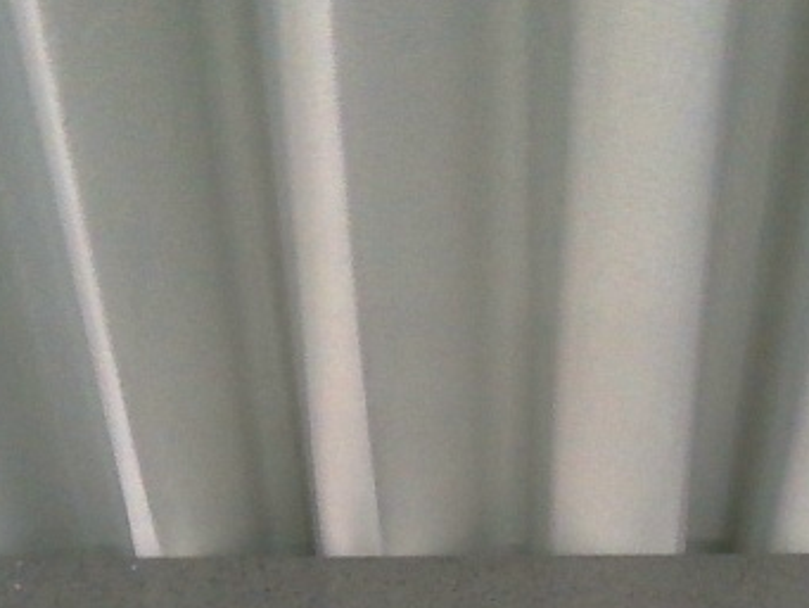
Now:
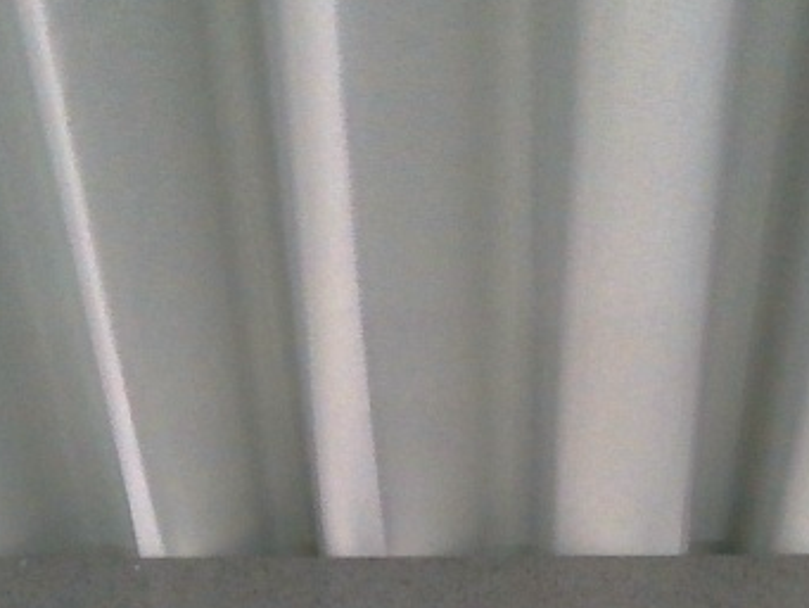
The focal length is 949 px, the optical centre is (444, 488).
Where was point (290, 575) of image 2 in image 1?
[287, 575]
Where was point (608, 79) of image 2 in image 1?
[603, 78]
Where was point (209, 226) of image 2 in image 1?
[205, 226]
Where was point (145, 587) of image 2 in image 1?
[142, 587]
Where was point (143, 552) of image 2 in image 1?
[140, 552]
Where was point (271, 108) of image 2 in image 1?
[267, 107]
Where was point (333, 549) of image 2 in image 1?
[329, 549]
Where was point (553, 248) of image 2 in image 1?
[549, 247]
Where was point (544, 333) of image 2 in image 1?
[540, 333]
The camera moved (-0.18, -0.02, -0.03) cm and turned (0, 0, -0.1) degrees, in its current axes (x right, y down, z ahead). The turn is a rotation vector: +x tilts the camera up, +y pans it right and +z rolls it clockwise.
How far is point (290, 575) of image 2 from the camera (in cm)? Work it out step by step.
Same point in image 1: (287, 575)
Lens distortion: small
With the camera's turn undone = (287, 575) rotated by (0, 0, 0.1) degrees = (287, 575)
Shift in x = 287 - 290 = -3 px, too small to triangulate
Estimated depth ≈ 63.6 cm
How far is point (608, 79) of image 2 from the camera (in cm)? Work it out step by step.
Same point in image 1: (603, 78)
Lens distortion: small
With the camera's turn undone = (603, 78) rotated by (0, 0, 0.1) degrees = (604, 78)
Shift in x = 604 - 608 = -4 px, too small to triangulate
Estimated depth ≈ 49.9 cm
